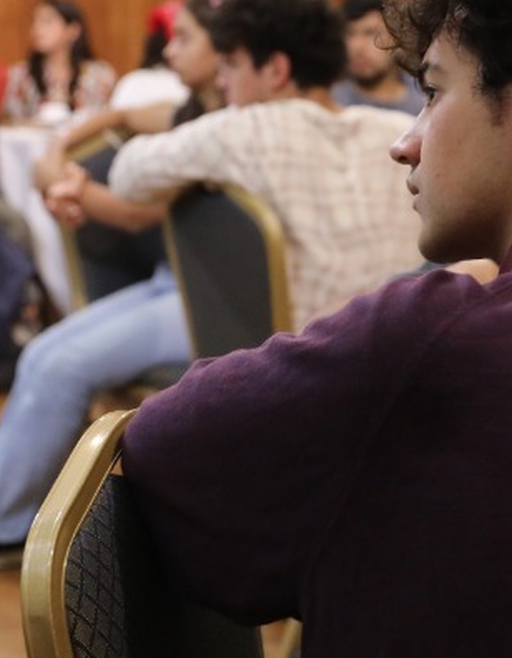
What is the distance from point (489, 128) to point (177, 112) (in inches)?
103

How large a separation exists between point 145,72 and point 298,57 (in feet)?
6.48

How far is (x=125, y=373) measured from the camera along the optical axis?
318 cm

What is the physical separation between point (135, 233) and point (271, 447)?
245 centimetres

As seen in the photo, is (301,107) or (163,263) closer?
(301,107)

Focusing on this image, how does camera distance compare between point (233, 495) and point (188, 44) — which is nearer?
point (233, 495)

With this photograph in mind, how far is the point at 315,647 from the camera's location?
96 cm

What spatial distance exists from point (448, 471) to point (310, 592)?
5.0 inches

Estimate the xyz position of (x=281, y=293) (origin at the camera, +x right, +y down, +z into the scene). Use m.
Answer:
(0.04, -0.06, 2.53)

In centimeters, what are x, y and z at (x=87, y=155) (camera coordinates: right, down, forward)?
(-37, -38, 333)

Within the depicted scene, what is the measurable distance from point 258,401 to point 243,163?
1.75m

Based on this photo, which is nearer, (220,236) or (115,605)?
(115,605)

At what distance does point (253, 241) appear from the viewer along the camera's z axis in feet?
8.37

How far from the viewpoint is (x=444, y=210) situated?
108 cm

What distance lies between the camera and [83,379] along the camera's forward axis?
10.4ft

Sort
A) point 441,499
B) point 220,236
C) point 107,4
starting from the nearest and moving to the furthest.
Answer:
point 441,499 → point 220,236 → point 107,4

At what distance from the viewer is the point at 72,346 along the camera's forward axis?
317cm

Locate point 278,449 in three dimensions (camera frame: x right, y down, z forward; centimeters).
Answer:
(1, 7, 94)

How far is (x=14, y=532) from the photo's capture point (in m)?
3.25

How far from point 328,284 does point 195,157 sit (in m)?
0.34

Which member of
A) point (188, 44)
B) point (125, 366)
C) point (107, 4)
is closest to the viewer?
point (125, 366)

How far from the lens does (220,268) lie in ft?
8.73

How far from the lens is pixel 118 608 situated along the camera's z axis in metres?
1.00
